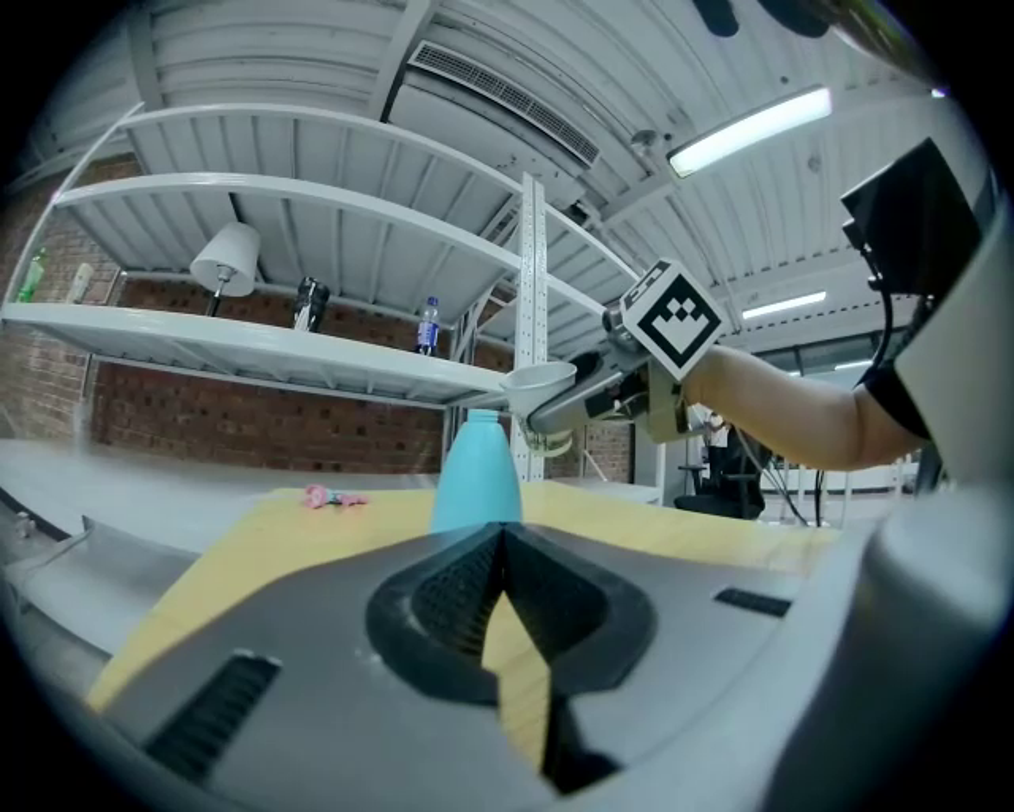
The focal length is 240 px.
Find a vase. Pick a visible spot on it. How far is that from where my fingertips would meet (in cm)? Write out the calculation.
Where the fingertips would meet: at (522, 516), depth: about 11.0 cm
Vase: at (477, 471), depth: about 17.9 cm
Ahead = object depth - fingertip depth = 17.9 - 11.0 = 6.9 cm
Right of the fingertips: about -3.0 cm
Down from the fingertips: about -0.3 cm
Distance = sqrt(ahead^2 + right^2 + down^2) = sqrt(6.9^2 + (-3.0)^2 + (-0.3)^2) = 7.5 cm
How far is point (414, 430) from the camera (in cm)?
112.8
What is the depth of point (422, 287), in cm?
89.9
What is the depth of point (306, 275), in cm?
74.4
